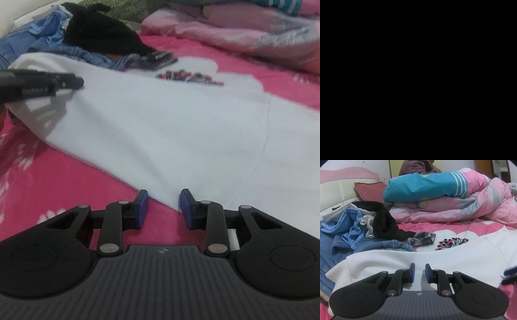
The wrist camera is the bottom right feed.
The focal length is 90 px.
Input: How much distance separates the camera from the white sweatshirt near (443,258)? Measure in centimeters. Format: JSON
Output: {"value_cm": 19.1}
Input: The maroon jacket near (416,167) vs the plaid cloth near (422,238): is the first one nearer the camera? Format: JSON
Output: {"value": false}
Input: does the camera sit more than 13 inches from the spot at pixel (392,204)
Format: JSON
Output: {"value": true}
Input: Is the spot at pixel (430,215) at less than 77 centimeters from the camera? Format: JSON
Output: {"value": true}
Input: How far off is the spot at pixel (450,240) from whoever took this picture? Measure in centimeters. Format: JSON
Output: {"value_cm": 28.8}
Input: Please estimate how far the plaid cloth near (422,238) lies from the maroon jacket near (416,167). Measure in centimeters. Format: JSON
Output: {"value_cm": 61.7}
